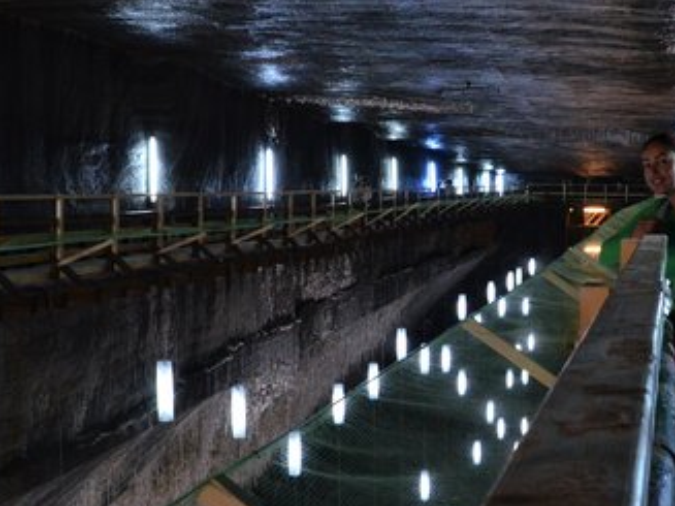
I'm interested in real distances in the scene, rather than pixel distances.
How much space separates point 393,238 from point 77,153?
8.01m

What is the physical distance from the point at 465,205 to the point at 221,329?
25.1 metres

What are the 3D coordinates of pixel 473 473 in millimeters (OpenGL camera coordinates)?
(340, -552, -3249)

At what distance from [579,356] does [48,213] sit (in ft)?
66.1

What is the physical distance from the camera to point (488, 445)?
3462mm

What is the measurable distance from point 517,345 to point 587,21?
1522 cm

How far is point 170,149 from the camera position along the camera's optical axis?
2717 centimetres

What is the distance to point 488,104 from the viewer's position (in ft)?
104

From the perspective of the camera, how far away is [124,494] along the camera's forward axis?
604 inches

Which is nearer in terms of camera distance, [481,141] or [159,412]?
[159,412]

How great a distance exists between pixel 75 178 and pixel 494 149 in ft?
97.8

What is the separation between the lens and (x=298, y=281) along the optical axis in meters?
21.2

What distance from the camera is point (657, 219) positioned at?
514 cm

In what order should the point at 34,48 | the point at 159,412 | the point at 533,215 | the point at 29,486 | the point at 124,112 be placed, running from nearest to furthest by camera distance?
the point at 29,486 → the point at 159,412 → the point at 34,48 → the point at 124,112 → the point at 533,215

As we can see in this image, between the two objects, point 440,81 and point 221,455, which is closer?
point 221,455

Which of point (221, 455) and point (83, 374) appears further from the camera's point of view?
point (221, 455)

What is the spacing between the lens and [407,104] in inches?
1308

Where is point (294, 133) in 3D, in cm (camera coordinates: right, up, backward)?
(-114, 321, -3608)

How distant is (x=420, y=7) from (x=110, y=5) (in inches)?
174

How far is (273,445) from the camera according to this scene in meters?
2.58

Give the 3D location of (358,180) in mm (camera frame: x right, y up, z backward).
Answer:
(712, 2378, -44079)

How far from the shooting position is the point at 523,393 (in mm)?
3990

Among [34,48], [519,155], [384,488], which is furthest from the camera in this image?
[519,155]
